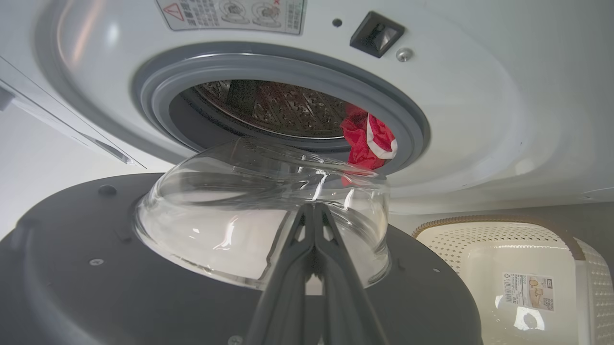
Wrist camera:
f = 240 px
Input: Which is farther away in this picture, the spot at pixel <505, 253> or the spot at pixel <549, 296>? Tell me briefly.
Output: It would be the spot at pixel <505, 253>.
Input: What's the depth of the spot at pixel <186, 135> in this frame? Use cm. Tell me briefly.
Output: The camera is 31 centimetres from the spot at pixel <186, 135>.
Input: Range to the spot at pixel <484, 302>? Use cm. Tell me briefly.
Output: Maybe 44 centimetres.
